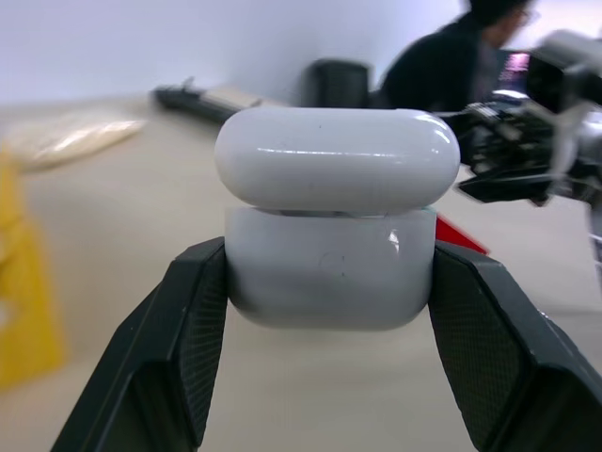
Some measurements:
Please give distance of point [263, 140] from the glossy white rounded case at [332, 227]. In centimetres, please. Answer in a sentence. They're about 2.4 cm apart.
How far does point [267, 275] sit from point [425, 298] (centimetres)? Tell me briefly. Straight line: 3.8 cm.
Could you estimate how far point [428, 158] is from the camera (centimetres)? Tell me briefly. Somewhere near 7.6 cm.
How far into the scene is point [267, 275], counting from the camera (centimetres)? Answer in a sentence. I'd estimate 8.5 cm.
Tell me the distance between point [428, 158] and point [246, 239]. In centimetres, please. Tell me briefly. approx 4.3 cm
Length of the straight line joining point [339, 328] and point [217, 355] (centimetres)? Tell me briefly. Around 2.8 cm.
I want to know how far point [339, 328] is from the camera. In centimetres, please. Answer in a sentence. I'd estimate 8.6 cm.
